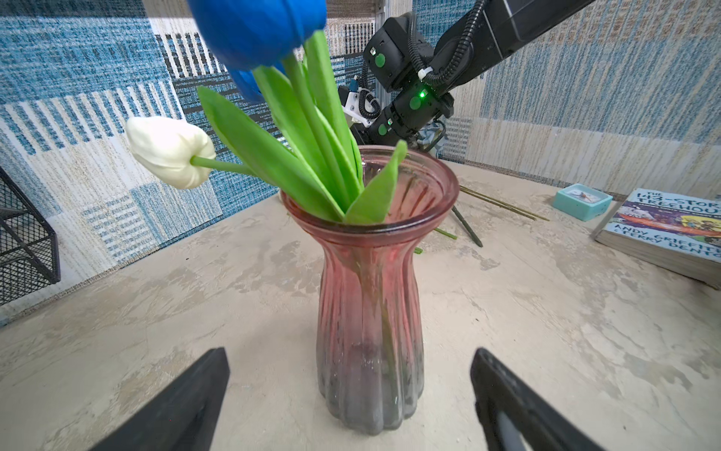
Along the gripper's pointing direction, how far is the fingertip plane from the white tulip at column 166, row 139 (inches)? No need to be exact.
Approx. 3 in.
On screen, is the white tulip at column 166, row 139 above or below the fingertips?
In the image, the white tulip at column 166, row 139 is above the fingertips.
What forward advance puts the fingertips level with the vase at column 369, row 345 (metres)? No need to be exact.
Estimated 0.06 m.
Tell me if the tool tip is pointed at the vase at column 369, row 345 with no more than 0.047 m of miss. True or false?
False.
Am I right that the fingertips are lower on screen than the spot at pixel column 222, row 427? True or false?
False.
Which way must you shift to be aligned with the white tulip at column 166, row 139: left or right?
left
